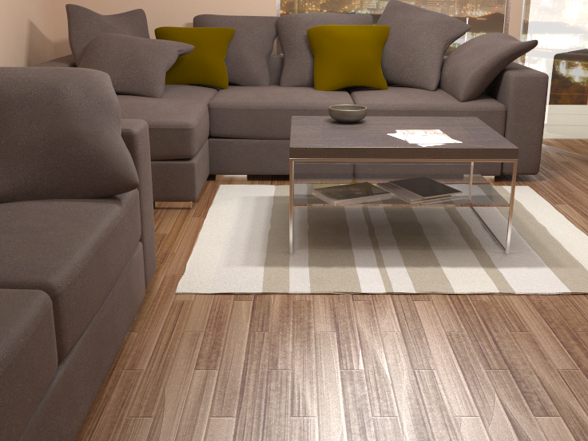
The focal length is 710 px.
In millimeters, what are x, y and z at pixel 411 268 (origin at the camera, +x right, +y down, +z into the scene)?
(564, 231, 3389)

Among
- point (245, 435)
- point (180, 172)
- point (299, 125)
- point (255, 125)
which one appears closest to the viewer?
point (245, 435)

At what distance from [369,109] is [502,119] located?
910mm

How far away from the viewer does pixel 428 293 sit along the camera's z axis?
3133 mm

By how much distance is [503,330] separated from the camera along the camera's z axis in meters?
2.81

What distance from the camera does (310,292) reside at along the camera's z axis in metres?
3.14

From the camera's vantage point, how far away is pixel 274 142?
189 inches

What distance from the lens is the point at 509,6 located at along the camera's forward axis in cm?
593

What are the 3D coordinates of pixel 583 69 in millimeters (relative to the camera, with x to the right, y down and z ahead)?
(2254, -1171, 5423)

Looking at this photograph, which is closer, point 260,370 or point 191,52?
point 260,370

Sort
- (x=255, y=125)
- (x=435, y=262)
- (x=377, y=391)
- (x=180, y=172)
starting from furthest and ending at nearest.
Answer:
(x=255, y=125) → (x=180, y=172) → (x=435, y=262) → (x=377, y=391)

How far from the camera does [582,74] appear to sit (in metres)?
5.44

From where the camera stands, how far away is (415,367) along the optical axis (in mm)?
2543

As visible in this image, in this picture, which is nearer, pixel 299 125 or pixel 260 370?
pixel 260 370

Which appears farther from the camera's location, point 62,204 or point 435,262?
point 435,262

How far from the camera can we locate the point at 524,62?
236 inches

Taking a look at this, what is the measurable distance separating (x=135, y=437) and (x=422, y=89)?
144 inches

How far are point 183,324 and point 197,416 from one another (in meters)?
0.65

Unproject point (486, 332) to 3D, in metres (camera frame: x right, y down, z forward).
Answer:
(0.76, 0.44, 2.79)

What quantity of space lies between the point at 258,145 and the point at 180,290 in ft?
6.13

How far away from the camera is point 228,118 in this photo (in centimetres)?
475

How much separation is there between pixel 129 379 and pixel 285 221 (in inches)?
68.8

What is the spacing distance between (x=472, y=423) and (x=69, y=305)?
1.27 metres
